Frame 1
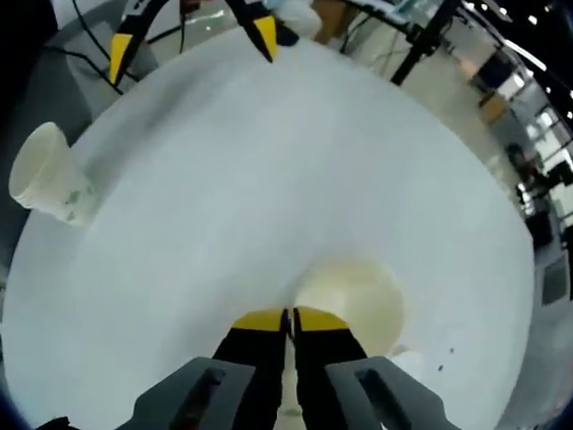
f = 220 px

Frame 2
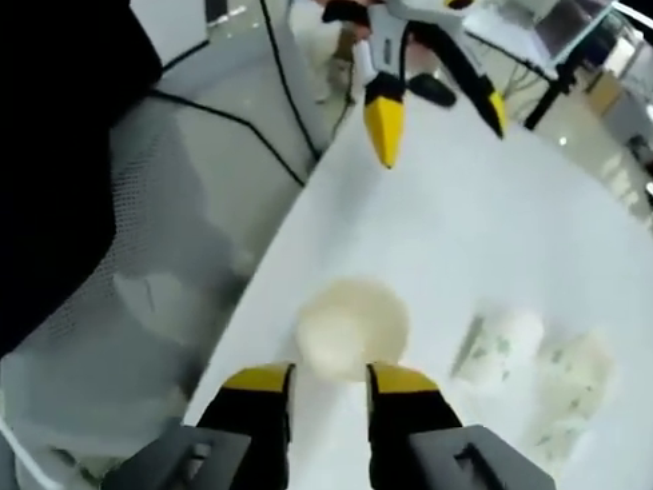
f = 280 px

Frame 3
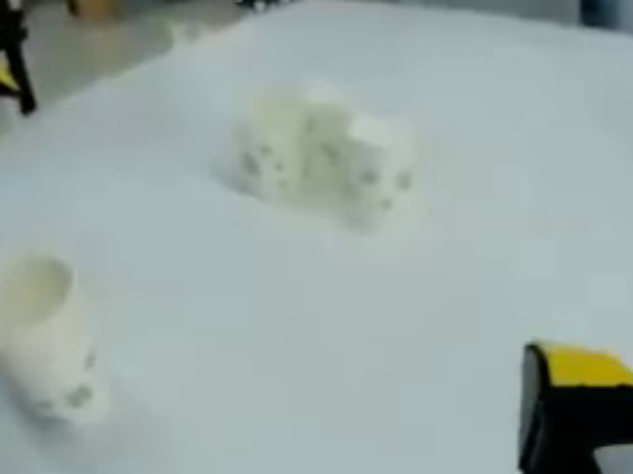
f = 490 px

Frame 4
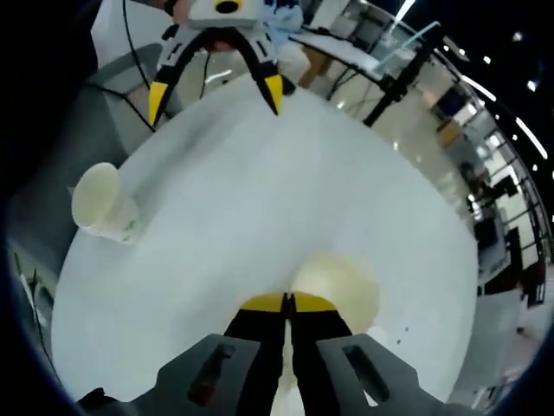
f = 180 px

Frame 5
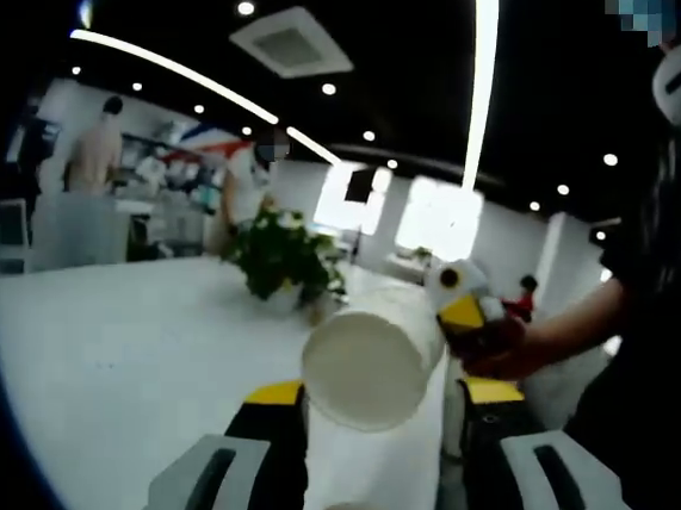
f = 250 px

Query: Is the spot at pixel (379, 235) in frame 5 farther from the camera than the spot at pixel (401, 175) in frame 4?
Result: Yes
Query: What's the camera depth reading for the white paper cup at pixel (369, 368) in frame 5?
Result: 90 millimetres
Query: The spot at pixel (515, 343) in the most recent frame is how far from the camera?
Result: 215 millimetres
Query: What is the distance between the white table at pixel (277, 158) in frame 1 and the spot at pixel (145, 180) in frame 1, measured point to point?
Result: 148 millimetres
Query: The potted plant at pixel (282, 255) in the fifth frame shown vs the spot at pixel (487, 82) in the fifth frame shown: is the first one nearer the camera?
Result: Yes
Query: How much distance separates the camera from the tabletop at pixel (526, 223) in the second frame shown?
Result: 349 millimetres
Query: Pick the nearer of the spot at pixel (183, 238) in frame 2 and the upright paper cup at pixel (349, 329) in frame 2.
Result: The upright paper cup at pixel (349, 329) in frame 2
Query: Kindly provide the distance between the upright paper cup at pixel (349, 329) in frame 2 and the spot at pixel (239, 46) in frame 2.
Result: 268 millimetres
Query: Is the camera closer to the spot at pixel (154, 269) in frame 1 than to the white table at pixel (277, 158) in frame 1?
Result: Yes
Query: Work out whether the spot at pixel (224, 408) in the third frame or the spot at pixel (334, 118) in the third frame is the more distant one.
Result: The spot at pixel (334, 118) in the third frame
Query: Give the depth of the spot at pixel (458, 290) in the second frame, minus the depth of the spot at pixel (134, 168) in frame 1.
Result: 100 millimetres
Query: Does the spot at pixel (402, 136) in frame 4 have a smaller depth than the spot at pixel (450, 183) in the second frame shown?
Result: No
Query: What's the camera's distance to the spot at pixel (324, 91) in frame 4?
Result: 1785 millimetres
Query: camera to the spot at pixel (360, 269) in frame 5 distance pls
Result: 1981 millimetres
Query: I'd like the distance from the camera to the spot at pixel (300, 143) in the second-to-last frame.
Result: 345 millimetres
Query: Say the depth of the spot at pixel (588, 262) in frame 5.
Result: 3045 millimetres
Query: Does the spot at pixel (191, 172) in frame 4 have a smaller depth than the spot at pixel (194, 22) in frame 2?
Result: Yes
